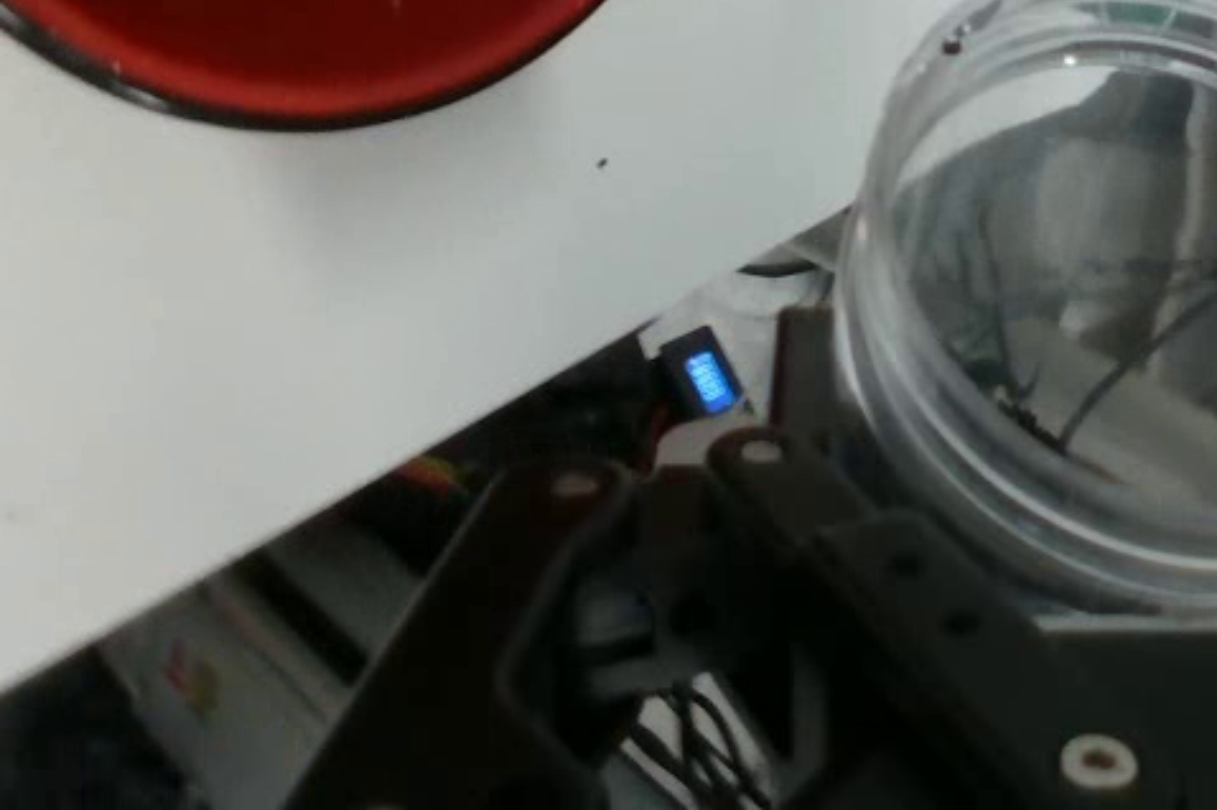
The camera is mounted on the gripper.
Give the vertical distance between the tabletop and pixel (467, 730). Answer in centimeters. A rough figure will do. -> Approx. 21 cm.
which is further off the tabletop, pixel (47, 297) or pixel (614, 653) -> Pixel (614, 653).
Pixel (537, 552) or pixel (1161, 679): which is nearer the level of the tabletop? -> Pixel (537, 552).
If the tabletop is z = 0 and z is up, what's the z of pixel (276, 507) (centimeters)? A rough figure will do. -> Approx. 0 cm.
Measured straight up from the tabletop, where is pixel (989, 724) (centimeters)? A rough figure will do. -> Approx. 23 cm.
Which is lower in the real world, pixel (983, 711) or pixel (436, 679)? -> Pixel (436, 679).
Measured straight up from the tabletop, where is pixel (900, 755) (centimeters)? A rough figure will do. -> Approx. 23 cm.
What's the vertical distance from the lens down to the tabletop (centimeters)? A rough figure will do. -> Approx. 27 cm.
